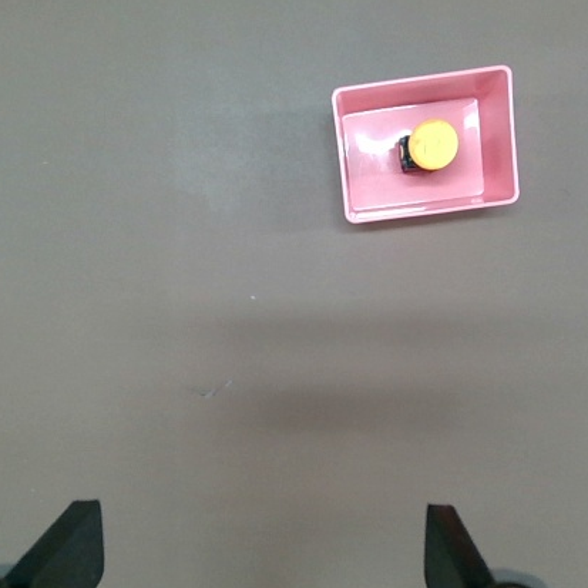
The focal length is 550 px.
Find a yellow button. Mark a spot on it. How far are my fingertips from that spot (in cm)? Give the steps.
Where the fingertips would meet: at (269, 518), depth ≈ 16.4 cm
Yellow button: at (433, 141), depth ≈ 43.4 cm
Ahead = object depth - fingertip depth = 43.4 - 16.4 = 27.0 cm
Right of the fingertips ≈ 11.2 cm
Down from the fingertips ≈ -19.9 cm
Distance = √(ahead² + right² + down²) = √(27.0² + 11.2² + (-19.9)²) = 35.4 cm
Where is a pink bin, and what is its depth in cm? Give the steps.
Position in the image: (474, 98)
Opposite edges: (339, 155), (513, 134)
Size in pixels = √((513 - 339)² + (155 - 134)²) = 175 px
Real size ≈ 15.2 cm
Depth = focal length · real size / size in pixels = 550 · 15.2 / 175 = 47.8 cm
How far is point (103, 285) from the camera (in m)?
0.546
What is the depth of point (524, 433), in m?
0.560
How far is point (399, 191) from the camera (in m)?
0.520
